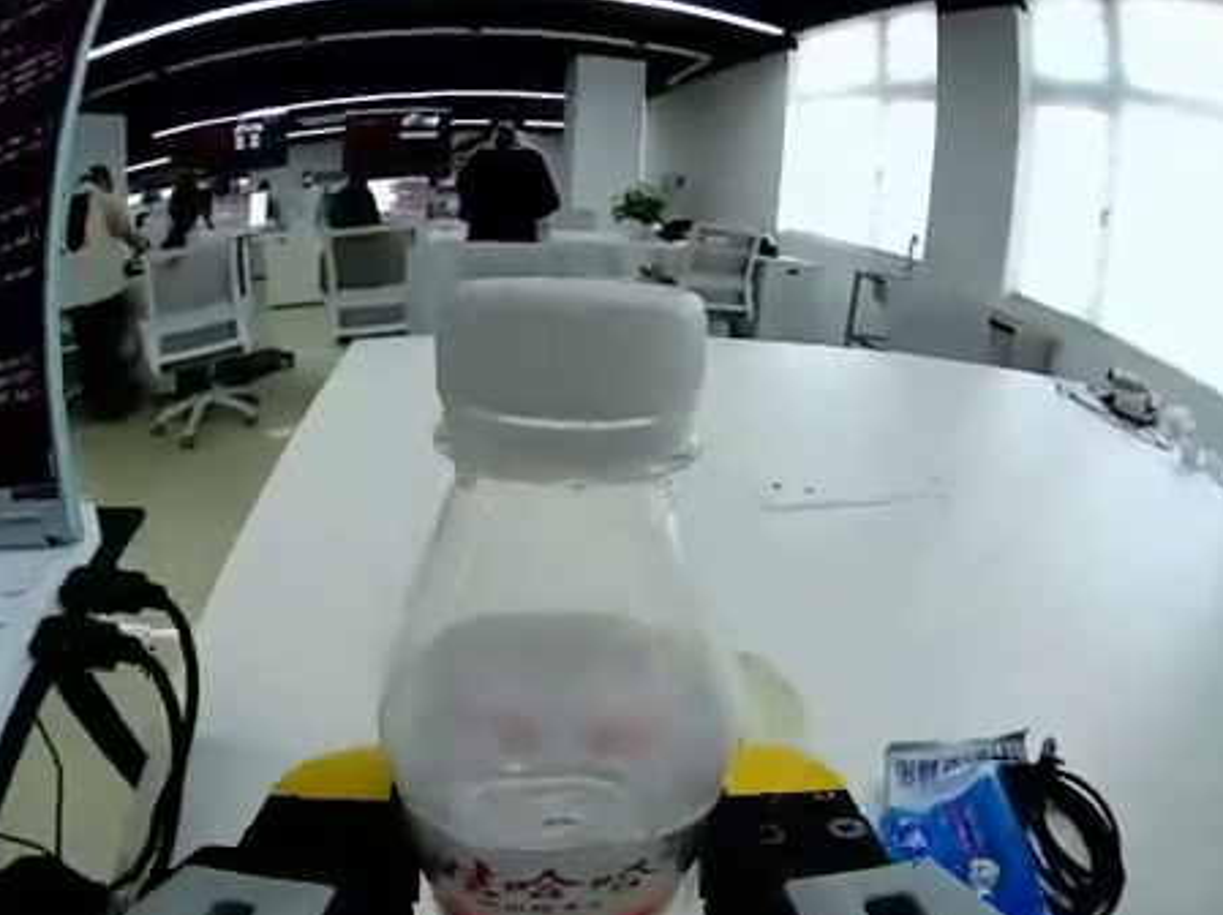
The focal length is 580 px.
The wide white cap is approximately 0.8 inches in width.
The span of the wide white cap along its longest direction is 1.1 inches.
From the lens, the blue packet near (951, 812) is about 7.2 inches away.
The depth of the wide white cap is 2.2 inches.
